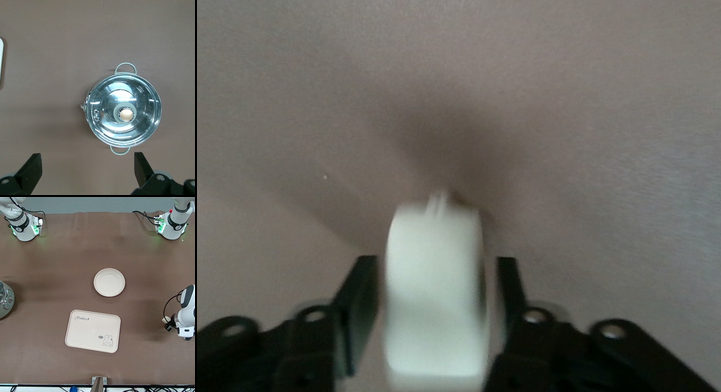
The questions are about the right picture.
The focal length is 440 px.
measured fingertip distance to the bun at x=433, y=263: 31mm
